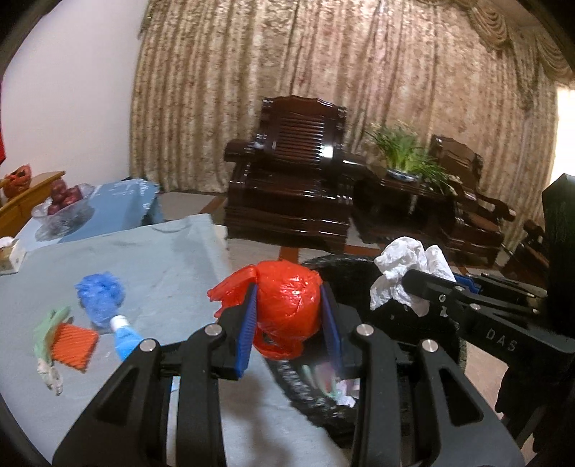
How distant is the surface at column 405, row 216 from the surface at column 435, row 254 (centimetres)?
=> Around 182.6 cm, point to point.
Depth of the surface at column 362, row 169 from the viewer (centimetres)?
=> Roughly 115.4 cm from the viewpoint.
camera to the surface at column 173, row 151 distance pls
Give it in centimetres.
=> It's 193.7 cm away.
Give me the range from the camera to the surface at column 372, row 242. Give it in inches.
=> 62.6 in, roughly.
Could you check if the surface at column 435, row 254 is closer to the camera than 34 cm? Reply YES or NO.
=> YES
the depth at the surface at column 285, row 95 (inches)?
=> Its depth is about 64.7 in.
